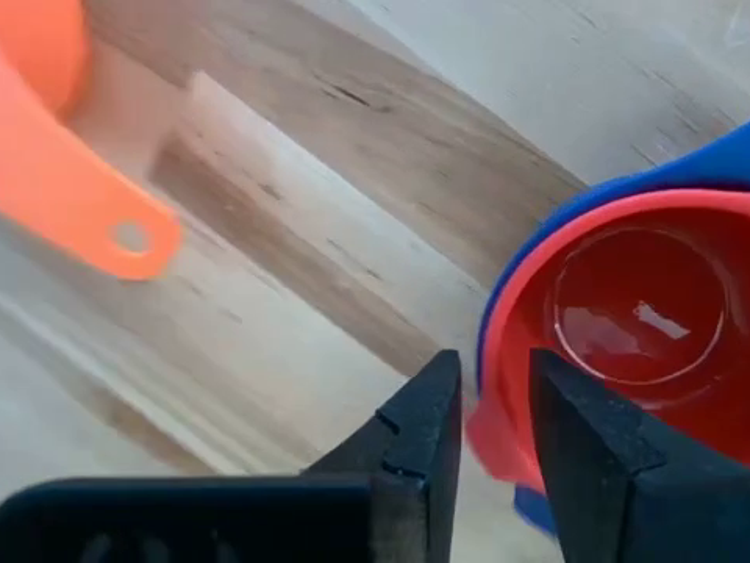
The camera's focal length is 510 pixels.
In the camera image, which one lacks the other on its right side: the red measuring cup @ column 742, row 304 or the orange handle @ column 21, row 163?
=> the red measuring cup
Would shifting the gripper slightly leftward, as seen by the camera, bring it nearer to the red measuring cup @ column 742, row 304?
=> no
